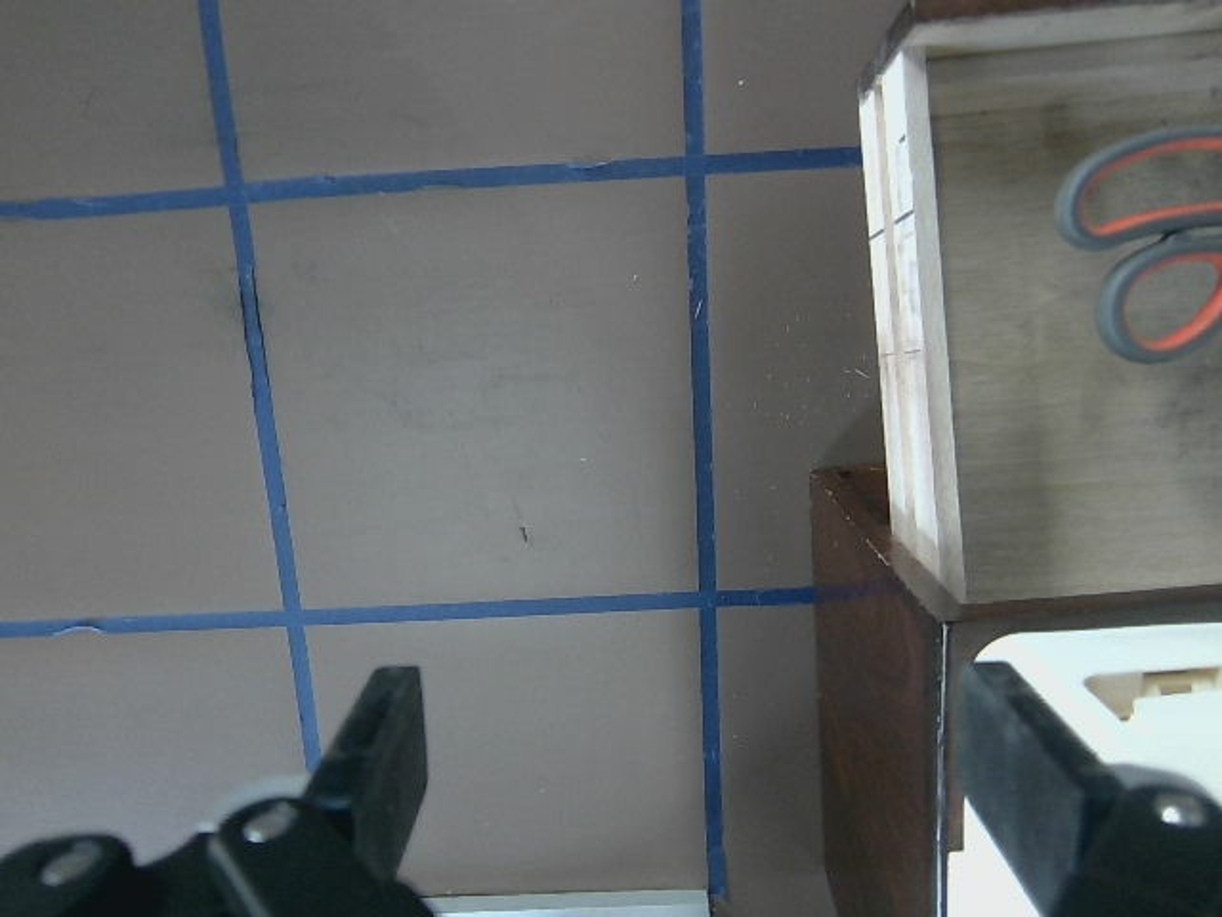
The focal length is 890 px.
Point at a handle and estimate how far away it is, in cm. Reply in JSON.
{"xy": [1180, 249], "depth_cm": 35.2}
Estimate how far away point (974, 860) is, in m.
0.291
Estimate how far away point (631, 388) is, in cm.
47.6
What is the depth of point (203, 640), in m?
0.510
